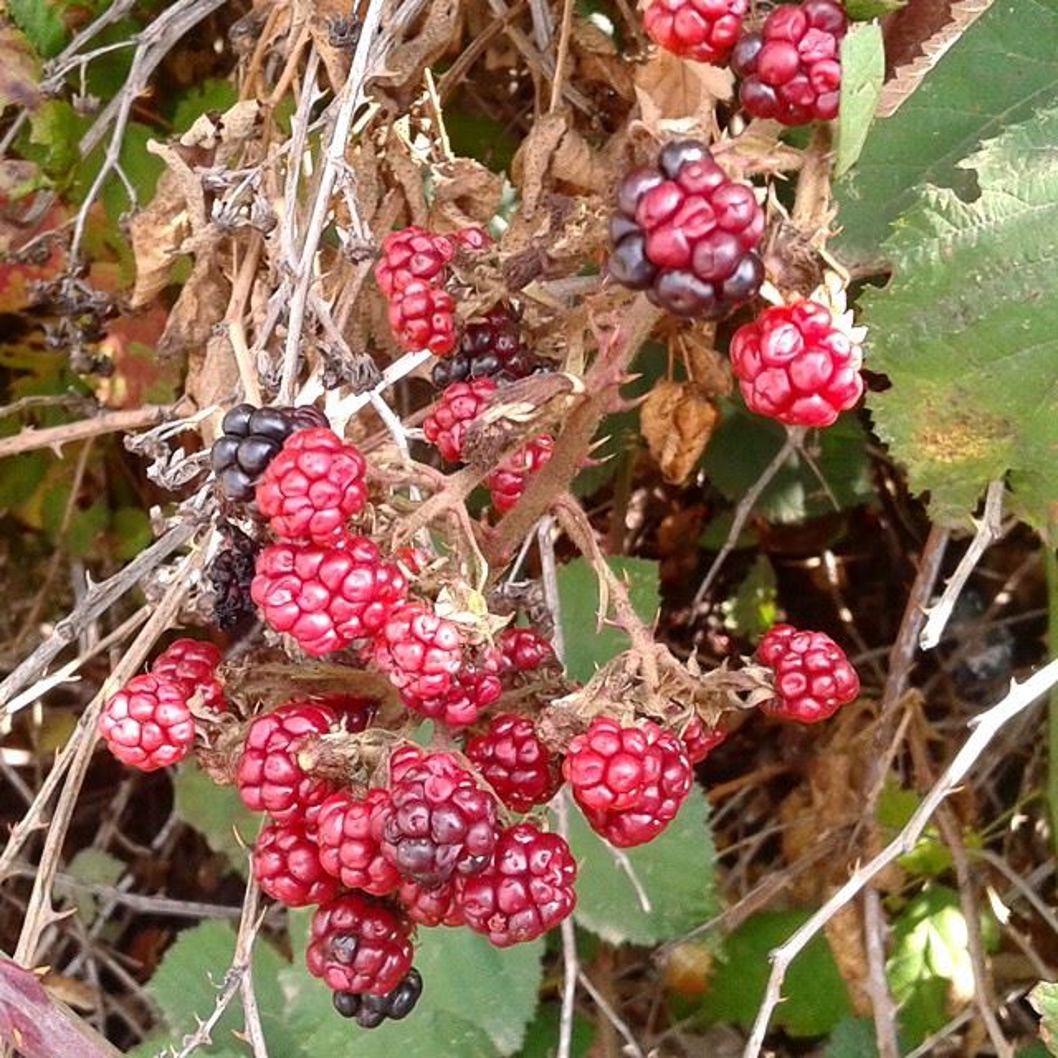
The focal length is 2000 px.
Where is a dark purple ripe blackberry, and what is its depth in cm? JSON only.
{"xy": [686, 233], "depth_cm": 20.7}
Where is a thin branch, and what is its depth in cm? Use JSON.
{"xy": [966, 566], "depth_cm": 26.6}
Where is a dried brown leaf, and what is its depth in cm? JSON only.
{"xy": [676, 427], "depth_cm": 30.1}
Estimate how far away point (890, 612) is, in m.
0.405
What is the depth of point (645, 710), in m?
0.234
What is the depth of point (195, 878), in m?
0.416
